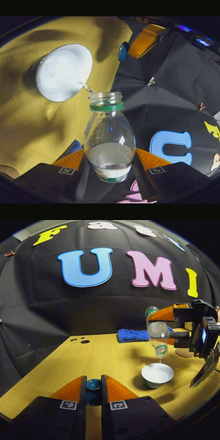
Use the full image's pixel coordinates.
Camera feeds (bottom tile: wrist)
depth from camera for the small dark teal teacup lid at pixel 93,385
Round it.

roughly 11 centimetres

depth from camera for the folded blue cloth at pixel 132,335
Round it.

roughly 54 centimetres

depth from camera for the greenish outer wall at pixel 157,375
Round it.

roughly 19 centimetres

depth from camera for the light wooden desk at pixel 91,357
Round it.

roughly 36 centimetres

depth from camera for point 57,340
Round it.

roughly 63 centimetres

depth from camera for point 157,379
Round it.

roughly 17 centimetres

